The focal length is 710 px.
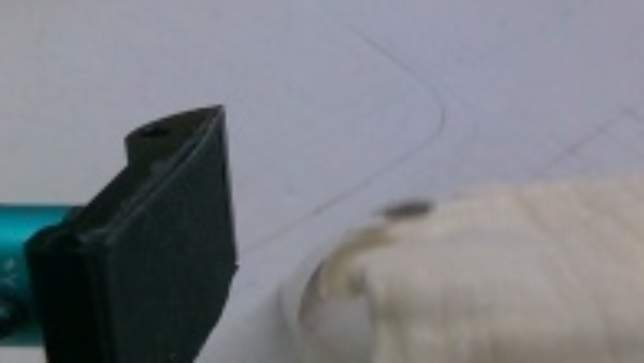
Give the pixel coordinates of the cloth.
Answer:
(606,315)

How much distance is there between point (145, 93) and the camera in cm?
26.2

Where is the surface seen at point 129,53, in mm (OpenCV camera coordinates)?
(-73, -49, 279)

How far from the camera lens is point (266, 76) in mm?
272

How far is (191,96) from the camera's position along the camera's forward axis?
262 mm

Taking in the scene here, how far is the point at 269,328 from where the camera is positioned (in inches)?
7.65

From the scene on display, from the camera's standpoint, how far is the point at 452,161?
0.242 m

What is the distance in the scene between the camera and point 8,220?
8.4 cm

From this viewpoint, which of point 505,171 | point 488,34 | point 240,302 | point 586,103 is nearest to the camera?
point 240,302

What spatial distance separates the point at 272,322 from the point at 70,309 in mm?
129

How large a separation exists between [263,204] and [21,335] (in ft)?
0.487

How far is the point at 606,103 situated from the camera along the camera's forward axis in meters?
0.268

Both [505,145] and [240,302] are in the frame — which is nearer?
[240,302]

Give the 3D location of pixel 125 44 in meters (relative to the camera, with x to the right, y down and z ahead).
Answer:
(-0.076, -0.054, 0.284)

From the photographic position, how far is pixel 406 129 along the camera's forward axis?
253 millimetres

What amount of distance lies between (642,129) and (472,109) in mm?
66

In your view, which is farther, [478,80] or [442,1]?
[442,1]
